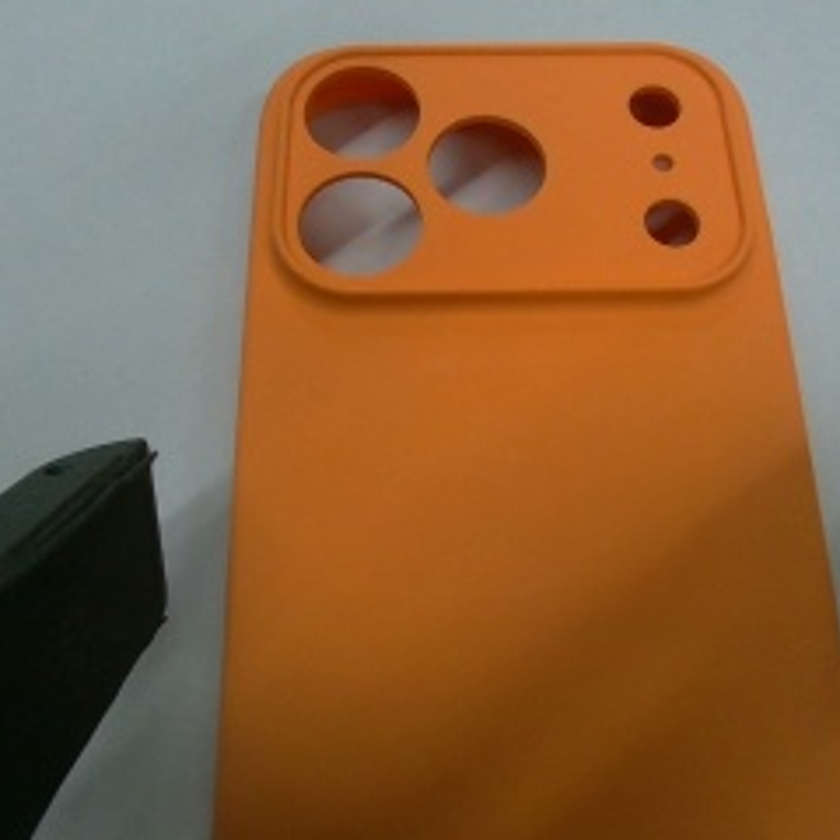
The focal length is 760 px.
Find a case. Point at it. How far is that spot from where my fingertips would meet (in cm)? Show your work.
Where the fingertips would meet: pixel (509, 470), depth ≈ 11.4 cm
Case: pixel (526, 509), depth ≈ 9.6 cm
Forward = object depth - fingertip depth = 9.6 - 11.4 = -1.8 cm
Right of the fingertips ≈ 0.1 cm
Down from the fingertips ≈ 0.4 cm
Straight-line distance = √(forward² + right² + down²) = √((-1.8)² + 0.1² + 0.4²) = 1.8 cm
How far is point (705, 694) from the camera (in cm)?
8.3
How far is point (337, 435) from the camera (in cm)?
9.9
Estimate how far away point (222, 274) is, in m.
0.119
